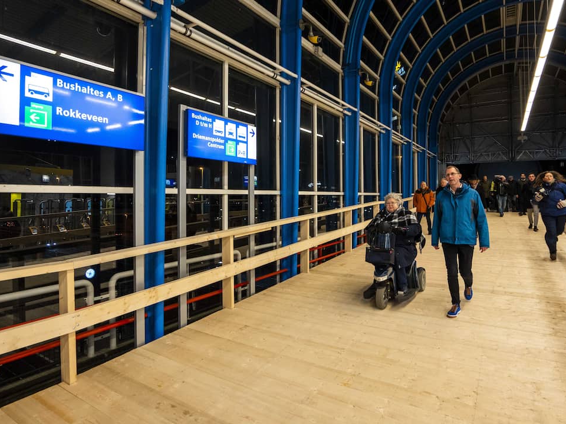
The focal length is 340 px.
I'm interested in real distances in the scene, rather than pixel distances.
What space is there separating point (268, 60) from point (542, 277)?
5.49 meters

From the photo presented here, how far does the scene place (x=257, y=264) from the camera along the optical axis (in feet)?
15.1

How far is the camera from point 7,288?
24.6 ft

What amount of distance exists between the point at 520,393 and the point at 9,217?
4727mm

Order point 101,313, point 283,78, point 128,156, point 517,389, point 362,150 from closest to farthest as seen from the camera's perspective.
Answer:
1. point 517,389
2. point 101,313
3. point 128,156
4. point 283,78
5. point 362,150

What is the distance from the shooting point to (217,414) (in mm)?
2240

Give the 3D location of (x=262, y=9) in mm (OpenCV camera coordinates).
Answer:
(-349, -3517, 5973)

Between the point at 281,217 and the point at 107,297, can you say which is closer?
the point at 107,297

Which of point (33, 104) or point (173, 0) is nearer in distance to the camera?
point (33, 104)

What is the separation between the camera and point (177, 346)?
3.26 metres

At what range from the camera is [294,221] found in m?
5.42

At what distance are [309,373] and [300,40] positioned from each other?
577 cm

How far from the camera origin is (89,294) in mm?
3822

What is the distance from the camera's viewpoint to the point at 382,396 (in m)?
2.35

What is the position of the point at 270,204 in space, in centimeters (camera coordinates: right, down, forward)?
(-24, -15, 656)

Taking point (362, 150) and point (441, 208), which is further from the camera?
point (362, 150)

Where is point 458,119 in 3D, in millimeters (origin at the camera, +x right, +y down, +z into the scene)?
(12307, -6492, 23742)

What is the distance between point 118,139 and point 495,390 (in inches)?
150

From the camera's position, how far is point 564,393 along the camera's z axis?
229cm

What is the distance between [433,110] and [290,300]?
761 inches

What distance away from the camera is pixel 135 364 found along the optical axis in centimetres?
292

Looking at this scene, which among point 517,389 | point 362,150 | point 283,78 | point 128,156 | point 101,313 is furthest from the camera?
point 362,150

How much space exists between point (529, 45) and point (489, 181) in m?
11.0
